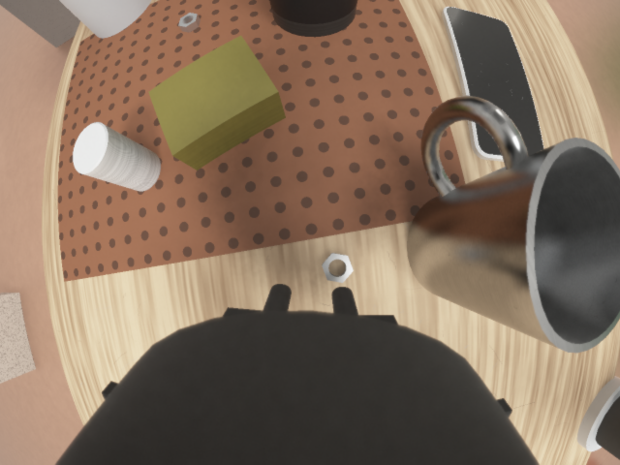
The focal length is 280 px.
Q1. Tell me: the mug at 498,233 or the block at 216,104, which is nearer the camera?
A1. For the mug at 498,233 versus the block at 216,104, closer to the camera is the mug.

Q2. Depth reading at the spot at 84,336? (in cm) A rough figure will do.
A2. From the viewpoint of this photo, the spot at 84,336 is 18 cm away.

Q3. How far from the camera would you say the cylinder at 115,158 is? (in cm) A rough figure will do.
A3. The range from the camera to the cylinder at 115,158 is 13 cm.

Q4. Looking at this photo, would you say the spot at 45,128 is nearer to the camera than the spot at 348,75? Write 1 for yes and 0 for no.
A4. 0

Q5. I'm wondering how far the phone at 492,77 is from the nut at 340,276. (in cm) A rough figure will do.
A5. The real-world distance between the nut at 340,276 and the phone at 492,77 is approximately 19 cm.

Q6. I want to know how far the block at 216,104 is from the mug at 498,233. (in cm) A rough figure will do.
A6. Going straight from the block at 216,104 to the mug at 498,233 covers 15 cm.

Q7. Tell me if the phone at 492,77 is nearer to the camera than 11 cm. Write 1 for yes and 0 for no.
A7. 0

